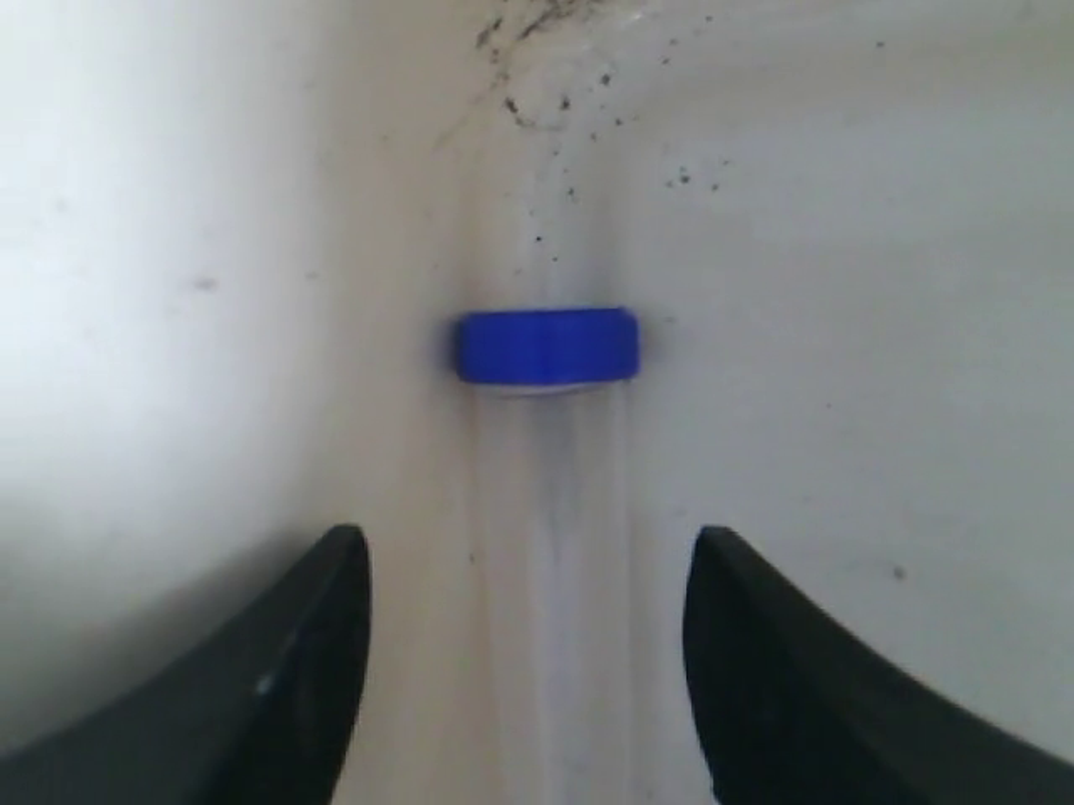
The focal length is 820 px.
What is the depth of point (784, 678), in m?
0.083
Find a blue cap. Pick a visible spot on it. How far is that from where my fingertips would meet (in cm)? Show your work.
Where the fingertips would meet: at (531, 586), depth: about 12.0 cm
Blue cap: at (583, 344), depth: about 13.3 cm
Ahead = object depth - fingertip depth = 13.3 - 12.0 = 1.3 cm
Right of the fingertips: about 0.8 cm
Down from the fingertips: about -3.6 cm
Total distance = sqrt(ahead^2 + right^2 + down^2) = sqrt(1.3^2 + 0.8^2 + (-3.6)^2) = 3.9 cm
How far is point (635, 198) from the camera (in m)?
0.154
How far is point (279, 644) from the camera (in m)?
0.084
